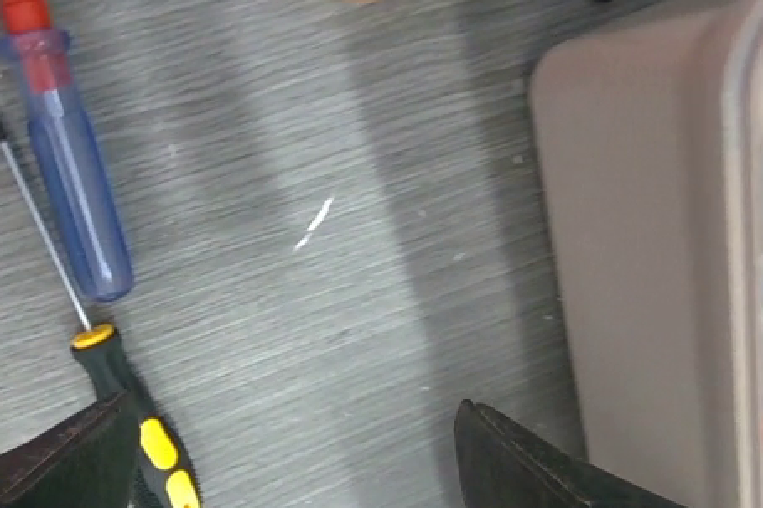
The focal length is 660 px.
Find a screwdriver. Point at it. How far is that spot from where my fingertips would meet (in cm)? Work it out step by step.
Where the fingertips would meet: pixel (295, 409), depth ≈ 14.9 cm
Screwdriver: pixel (34, 46), depth ≈ 18.4 cm
Forward = object depth - fingertip depth = 18.4 - 14.9 = 3.5 cm
Right of the fingertips ≈ -7.4 cm
Down from the fingertips ≈ -9.8 cm
Total distance = sqrt(forward^2 + right^2 + down^2) = sqrt(3.5^2 + (-7.4)^2 + (-9.8)^2) = 12.8 cm
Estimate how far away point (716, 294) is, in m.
0.17
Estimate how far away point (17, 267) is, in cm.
21.7
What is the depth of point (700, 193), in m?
0.16
